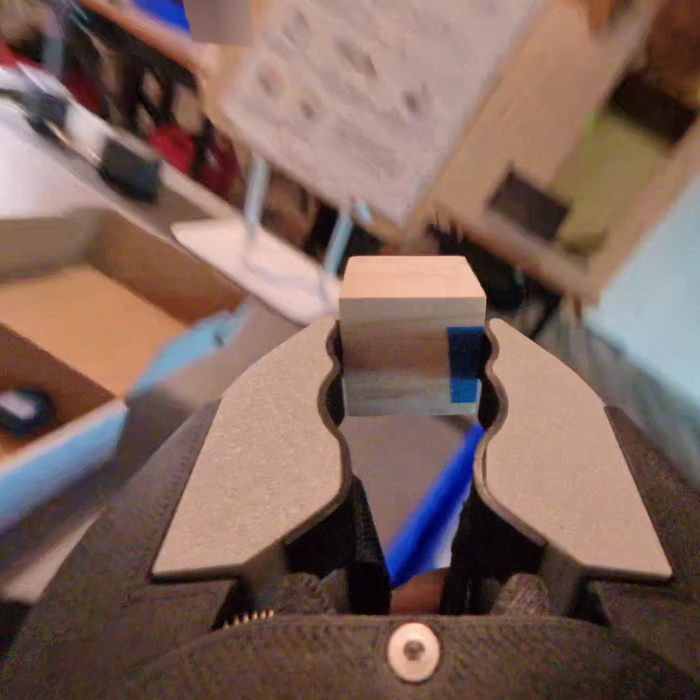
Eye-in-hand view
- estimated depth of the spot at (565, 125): 442.5 cm
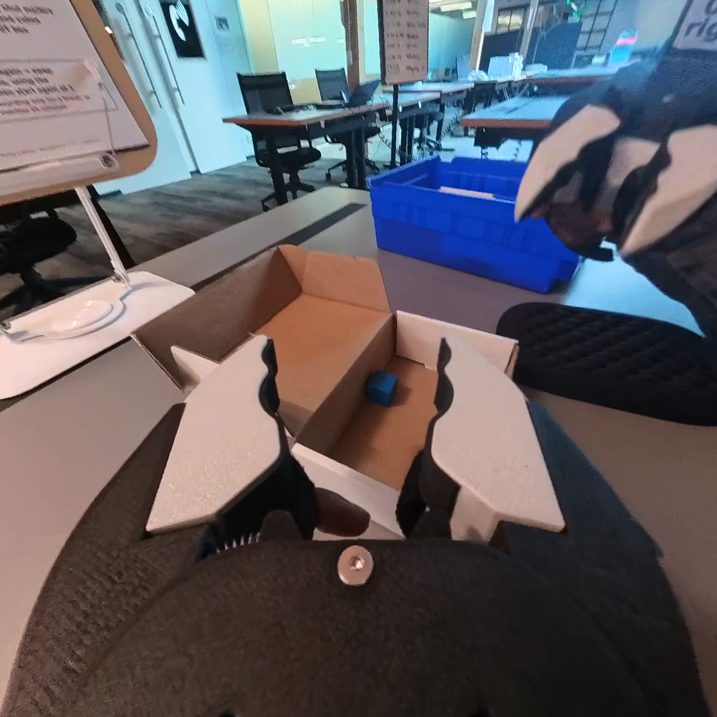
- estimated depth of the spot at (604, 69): 354.4 cm
